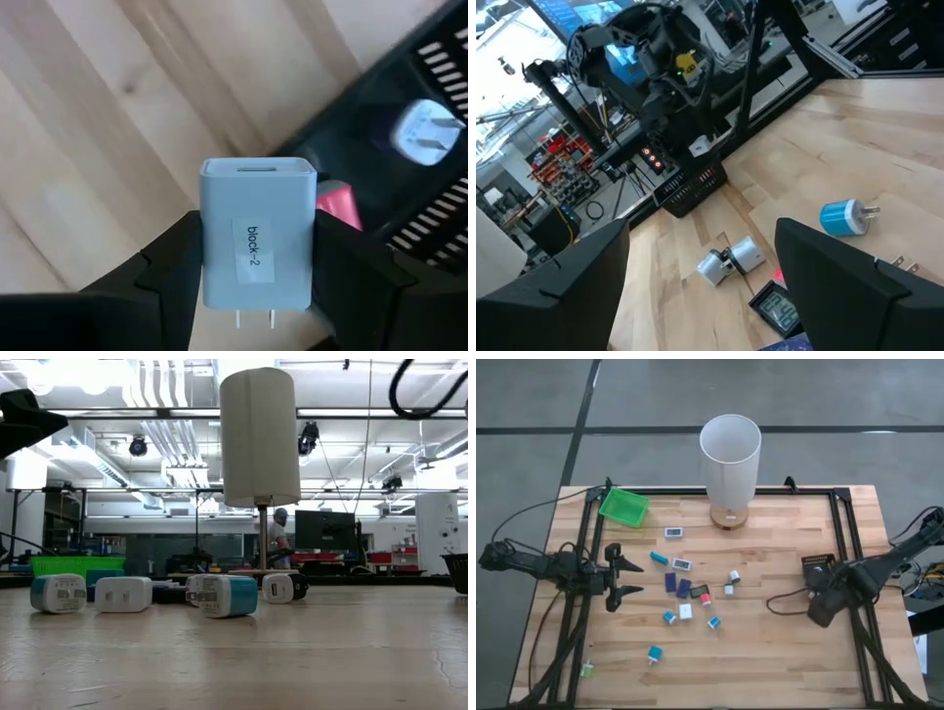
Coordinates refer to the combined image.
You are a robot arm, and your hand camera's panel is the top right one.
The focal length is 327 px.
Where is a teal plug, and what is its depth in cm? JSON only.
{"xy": [847, 217], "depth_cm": 30.7}
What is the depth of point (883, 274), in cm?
6.7
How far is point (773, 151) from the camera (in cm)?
60.7
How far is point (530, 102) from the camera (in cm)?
387.9
